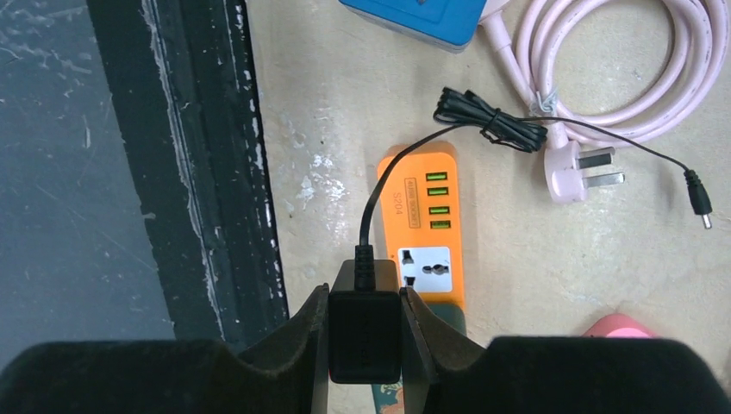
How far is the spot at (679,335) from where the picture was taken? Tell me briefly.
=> Maybe 265 millimeters.
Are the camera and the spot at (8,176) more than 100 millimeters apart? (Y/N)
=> Y
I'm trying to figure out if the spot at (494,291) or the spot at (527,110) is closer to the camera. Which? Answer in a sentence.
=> The closer one is the spot at (527,110).
